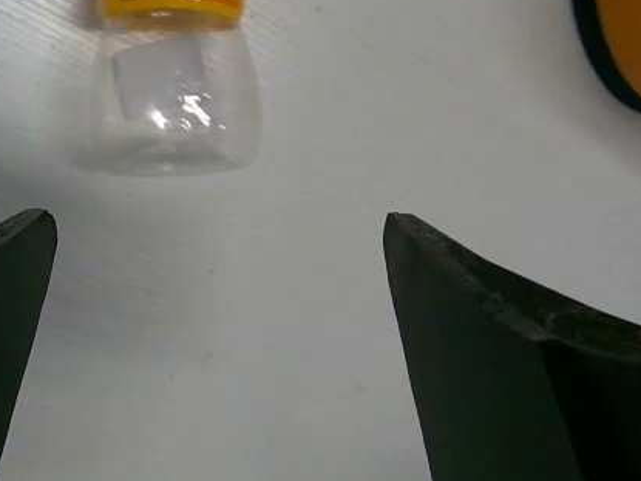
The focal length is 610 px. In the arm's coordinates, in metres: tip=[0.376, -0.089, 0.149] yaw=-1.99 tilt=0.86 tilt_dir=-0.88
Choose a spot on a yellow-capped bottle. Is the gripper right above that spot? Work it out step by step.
Yellow-capped bottle: pixel (176, 98)
Going straight down, the gripper lands at: (94, 159)
Offset right in the image ≈ 0.018 m
Offset up in the image ≈ 0.028 m
Image right, in the arm's axes = (cos(yaw), sin(yaw)) = (cos(-1.99), sin(-1.99)) = (-0.407, -0.913)
Image up, in the arm's axes = (-sin(yaw), cos(yaw)) = (0.913, -0.407)
Move = offset right · image right + offset up · image up = 0.018 · (-0.407, -0.913) + 0.028 · (0.913, -0.407) = (0.018, -0.028) m
New position = tip + move = (0.376, -0.089) + (0.018, -0.028) = (0.394, -0.117) m
Distance to move = √(0.018² + (-0.028)²) = 0.033 m
Lined up (within 0.02 m)? 0.033 ≥ 0.02, so no
